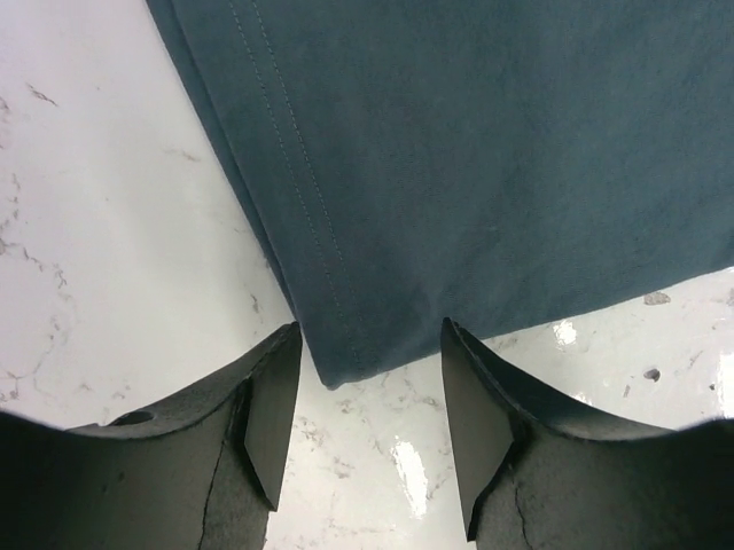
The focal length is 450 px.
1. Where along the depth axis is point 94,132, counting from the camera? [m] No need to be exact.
Looks like 0.14 m.
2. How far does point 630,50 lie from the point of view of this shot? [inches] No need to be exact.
Roughly 5 in from the viewpoint.
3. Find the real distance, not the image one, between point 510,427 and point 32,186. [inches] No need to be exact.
Roughly 6 in.
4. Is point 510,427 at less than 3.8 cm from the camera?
no
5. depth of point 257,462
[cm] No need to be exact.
Somewhere near 9 cm.
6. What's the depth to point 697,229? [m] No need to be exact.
That's 0.16 m.
